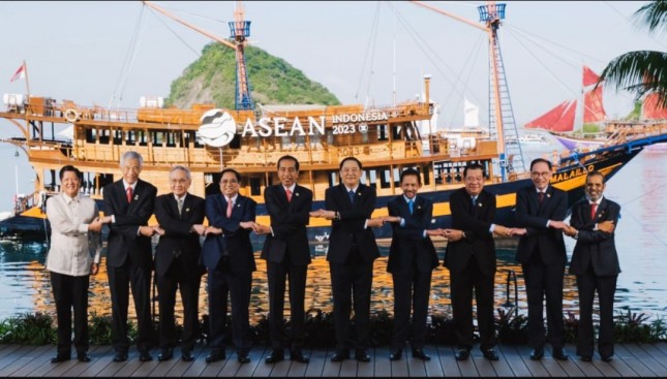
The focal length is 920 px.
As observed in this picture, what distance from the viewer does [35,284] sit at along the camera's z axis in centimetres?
2366

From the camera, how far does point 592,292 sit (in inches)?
298

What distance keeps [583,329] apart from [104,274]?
19614 millimetres

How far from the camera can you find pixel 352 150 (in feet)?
102

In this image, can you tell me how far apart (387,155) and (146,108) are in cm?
828

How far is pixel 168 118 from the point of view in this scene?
101 ft

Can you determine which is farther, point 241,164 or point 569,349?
point 241,164

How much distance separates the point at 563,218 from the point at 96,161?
25.4m

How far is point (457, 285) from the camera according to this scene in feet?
25.1

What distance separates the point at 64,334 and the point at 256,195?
23648mm

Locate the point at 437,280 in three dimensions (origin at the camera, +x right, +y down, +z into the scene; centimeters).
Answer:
(252, 220, 2227)

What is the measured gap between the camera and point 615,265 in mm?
7484

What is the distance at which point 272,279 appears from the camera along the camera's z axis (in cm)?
763

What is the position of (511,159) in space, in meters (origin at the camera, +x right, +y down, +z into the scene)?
(6.90, -1.16, 35.72)

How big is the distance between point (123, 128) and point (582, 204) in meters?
25.2

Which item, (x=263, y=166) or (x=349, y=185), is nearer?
(x=349, y=185)

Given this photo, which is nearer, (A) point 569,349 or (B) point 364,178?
(A) point 569,349

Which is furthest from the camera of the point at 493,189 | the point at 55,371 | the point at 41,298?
the point at 493,189

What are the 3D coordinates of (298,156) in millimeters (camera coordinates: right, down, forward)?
(-1196, -1126, 31344)

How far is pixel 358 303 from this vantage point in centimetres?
759

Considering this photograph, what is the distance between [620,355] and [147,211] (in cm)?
408

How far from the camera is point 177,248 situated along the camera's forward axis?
7.55 meters

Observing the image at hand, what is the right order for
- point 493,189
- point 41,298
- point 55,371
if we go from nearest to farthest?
point 55,371 < point 41,298 < point 493,189
